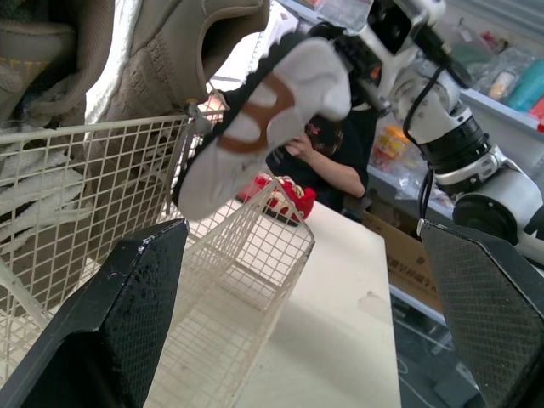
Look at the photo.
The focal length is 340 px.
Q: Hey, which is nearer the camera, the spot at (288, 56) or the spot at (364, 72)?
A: the spot at (288, 56)
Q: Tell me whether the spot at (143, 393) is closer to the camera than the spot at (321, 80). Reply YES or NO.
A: YES
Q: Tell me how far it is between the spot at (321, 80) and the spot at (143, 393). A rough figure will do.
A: 201 mm
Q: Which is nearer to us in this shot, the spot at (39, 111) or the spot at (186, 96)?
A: the spot at (39, 111)
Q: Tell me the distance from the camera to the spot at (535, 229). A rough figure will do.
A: 316 mm
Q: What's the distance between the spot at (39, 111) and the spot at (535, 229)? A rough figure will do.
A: 401 mm
